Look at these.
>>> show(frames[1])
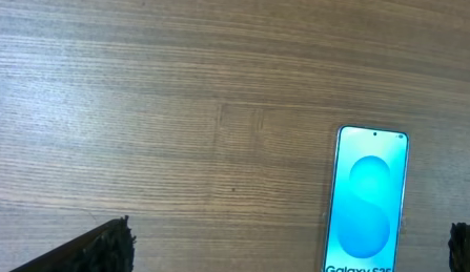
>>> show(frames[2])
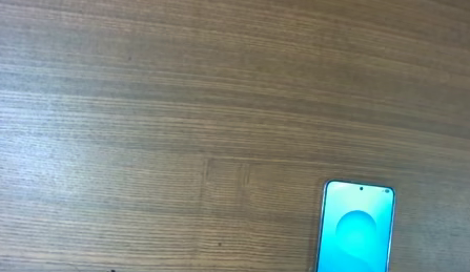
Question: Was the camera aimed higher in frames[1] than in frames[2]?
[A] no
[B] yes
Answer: A

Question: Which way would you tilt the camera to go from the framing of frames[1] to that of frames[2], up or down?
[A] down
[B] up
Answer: B

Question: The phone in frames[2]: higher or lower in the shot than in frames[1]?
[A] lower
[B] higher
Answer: A

